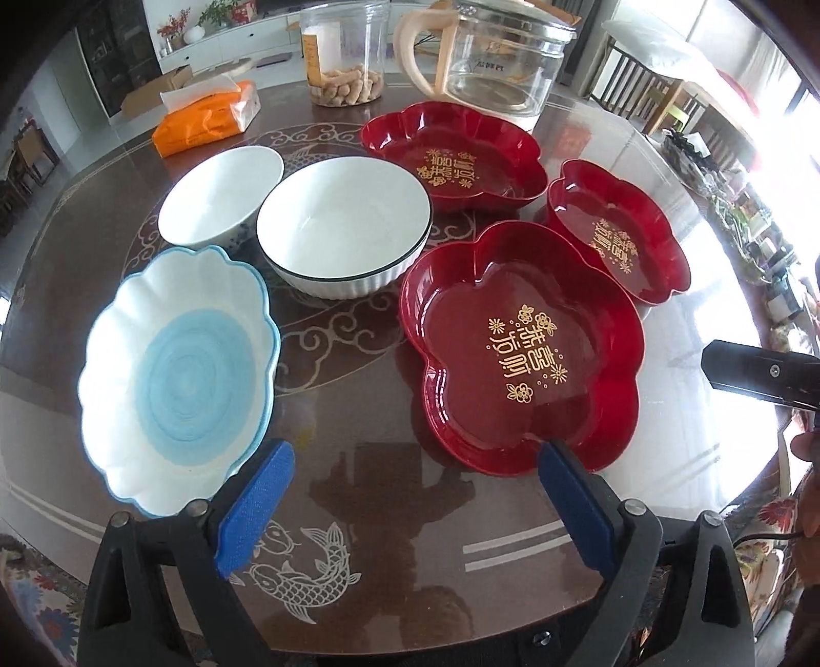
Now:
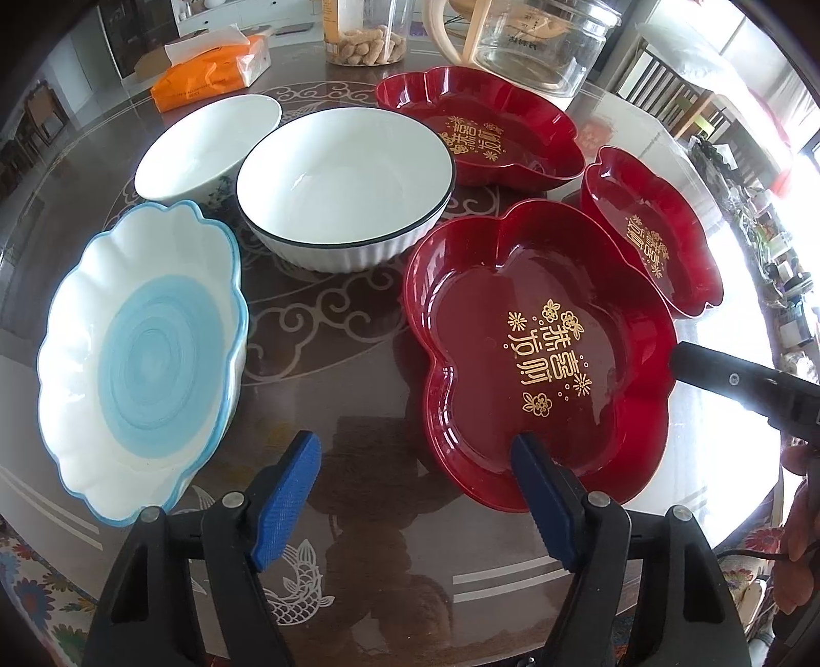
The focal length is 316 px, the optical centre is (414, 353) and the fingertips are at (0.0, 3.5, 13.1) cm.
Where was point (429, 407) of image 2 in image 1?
[428, 402]
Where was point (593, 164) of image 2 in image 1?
[556, 180]
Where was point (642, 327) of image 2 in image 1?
[608, 320]
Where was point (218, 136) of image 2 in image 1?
[227, 183]
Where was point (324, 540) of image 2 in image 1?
[349, 522]
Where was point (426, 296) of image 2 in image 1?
[418, 312]
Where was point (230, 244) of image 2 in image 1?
[258, 282]
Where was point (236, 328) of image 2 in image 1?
[269, 350]
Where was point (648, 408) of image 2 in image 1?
[619, 389]
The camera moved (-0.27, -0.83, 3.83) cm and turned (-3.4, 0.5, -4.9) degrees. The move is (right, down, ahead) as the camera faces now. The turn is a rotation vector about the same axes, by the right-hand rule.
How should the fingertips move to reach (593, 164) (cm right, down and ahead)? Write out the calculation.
In image 1: (556, 180)
Lens distortion: too large to triangulate
Estimated depth ≈ 19.1 cm
Right of the camera ≈ 14.4 cm
Down from the camera ≈ -15.2 cm
From the fingertips = (right, down, depth) - fingertips = (14.4, -15.2, 19.1) - (0.0, 3.5, 13.1) = (14.4, -18.7, 6.0) cm
Would closing now pinch that exact spot? no
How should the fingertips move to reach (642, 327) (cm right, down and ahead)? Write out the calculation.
In image 1: (608, 320)
Lens distortion: too large to triangulate
Estimated depth ≈ 17.4 cm
Right of the camera ≈ 15.5 cm
Down from the camera ≈ -1.7 cm
From the fingertips = (right, down, depth) - fingertips = (15.5, -1.7, 17.4) - (0.0, 3.5, 13.1) = (15.5, -5.2, 4.3) cm
Would closing now pinch that exact spot? no
